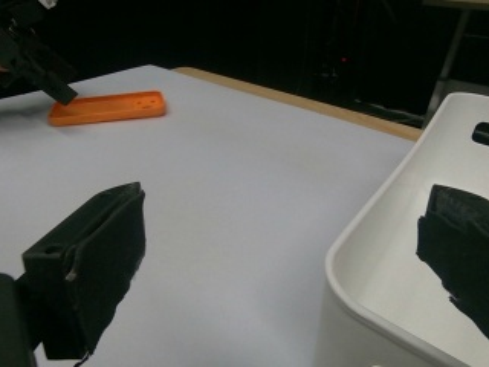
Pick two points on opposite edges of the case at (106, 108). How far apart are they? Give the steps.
True span ≈ 15.5 cm
Edge pixels: (48, 114), (166, 102)
Span in the image = √((166 - 48)² + (114 - 102)²) = 119 px
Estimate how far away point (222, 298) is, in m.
0.219
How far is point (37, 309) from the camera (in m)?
0.064
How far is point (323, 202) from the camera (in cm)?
31.0
